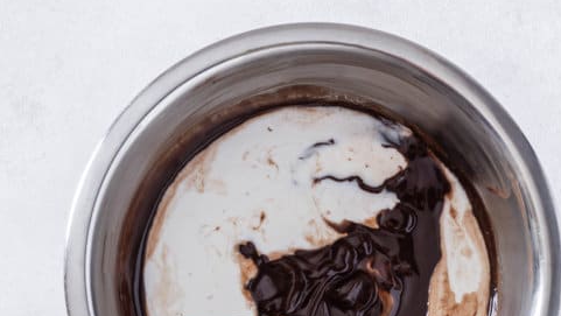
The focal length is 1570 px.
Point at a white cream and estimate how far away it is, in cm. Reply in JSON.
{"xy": [293, 218], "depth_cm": 64.9}
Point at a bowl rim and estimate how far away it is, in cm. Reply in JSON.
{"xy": [413, 61], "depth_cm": 61.2}
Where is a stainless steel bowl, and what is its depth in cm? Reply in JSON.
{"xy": [359, 83], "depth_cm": 64.7}
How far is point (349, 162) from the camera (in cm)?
65.4
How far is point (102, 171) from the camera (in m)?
0.615
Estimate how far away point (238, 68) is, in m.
0.623
